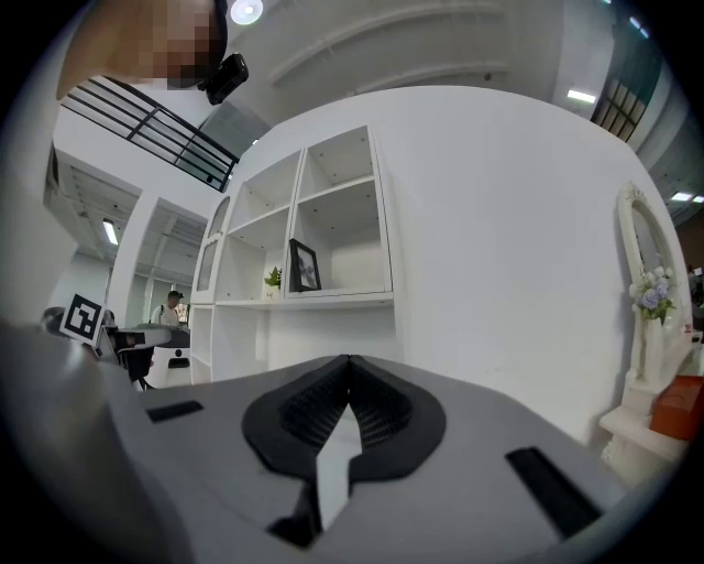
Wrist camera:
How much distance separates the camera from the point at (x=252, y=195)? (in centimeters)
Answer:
77.7 cm
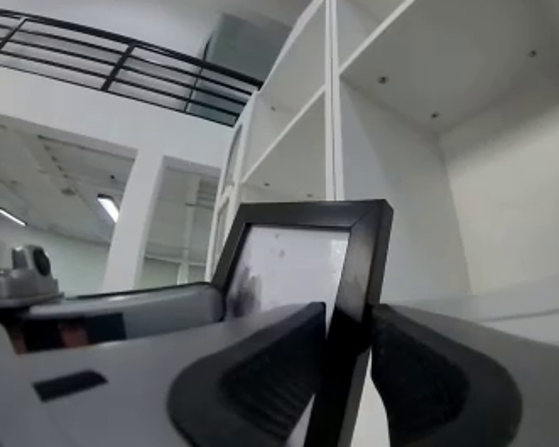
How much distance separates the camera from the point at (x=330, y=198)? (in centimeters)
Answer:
27.5 cm
